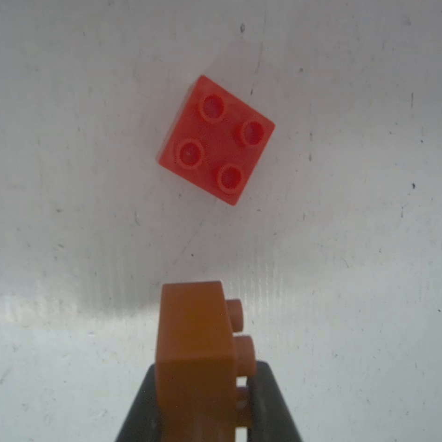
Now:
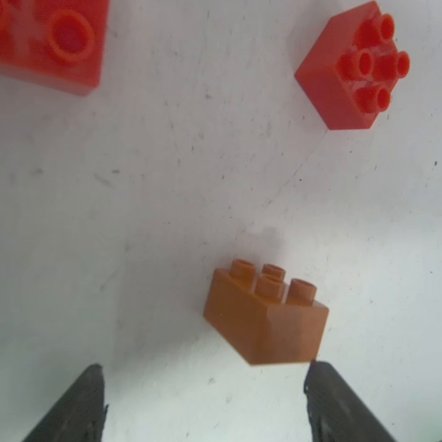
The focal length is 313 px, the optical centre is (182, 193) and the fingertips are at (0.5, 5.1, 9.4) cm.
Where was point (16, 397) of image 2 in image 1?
out of view
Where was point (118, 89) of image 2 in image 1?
out of view
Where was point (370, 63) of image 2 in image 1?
[198, 150]
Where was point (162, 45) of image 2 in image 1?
[1, 183]
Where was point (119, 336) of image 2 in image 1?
[28, 416]
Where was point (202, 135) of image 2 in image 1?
[62, 244]
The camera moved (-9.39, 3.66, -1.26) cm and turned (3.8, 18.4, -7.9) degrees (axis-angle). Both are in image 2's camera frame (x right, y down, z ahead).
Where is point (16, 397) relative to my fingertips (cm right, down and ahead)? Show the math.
Same point in image 1: out of view, so can't triangulate
Estimated depth ≈ 9.7 cm
Right of the camera ≈ -5.2 cm
Down from the camera ≈ 5.9 cm
Offset = (right, down, depth) - fingertips = (-5.2, 5.9, 9.7) - (0.5, 5.1, 9.4) = (-5.7, 0.8, 0.3) cm
Would the fingertips close on that exact spot? no
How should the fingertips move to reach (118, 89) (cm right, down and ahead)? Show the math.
Same point in image 1: out of view, so can't triangulate
Estimated depth ≈ 9.7 cm
Right of the camera ≈ -2.0 cm
Down from the camera ≈ -3.0 cm
Offset = (right, down, depth) - fingertips = (-2.0, -3.0, 9.7) - (0.5, 5.1, 9.4) = (-2.5, -8.1, 0.3) cm
Would the fingertips close on that exact spot? no
